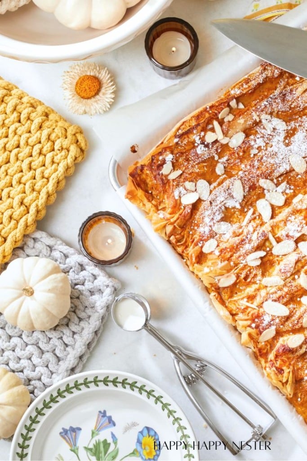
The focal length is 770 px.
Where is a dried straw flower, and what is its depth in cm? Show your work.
Position in the image: (88, 88)
Opposite edges: (72, 65), (104, 111)
Apparent size = sqrt((104 - 72)^2 + (111 - 65)^2) = 56 px
Actual size ≈ 5.8 cm
Depth = focal length * actual size / apparent size = 770 * 5.8 / 56 = 79.8 cm
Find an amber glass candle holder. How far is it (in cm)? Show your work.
Position in the image: (171, 49)
Opposite edges: (168, 17), (175, 78)
Apparent size = sqrt((175 - 168)^2 + (78 - 17)^2) = 61 px
Actual size ≈ 6.2 cm
Depth = focal length * actual size / apparent size = 770 * 6.2 / 61 = 78.3 cm
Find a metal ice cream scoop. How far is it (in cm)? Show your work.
Position in the image: (198, 371)
Opposite edges: (117, 298), (265, 438)
Apparent size = sqrt((265 - 117)^2 + (438 - 298)^2) = 204 px
Actual size ≈ 20.1 cm
Depth = focal length * actual size / apparent size = 770 * 20.1 / 204 = 75.9 cm
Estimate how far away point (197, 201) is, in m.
0.718
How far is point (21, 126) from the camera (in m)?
0.772
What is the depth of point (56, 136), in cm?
77.4
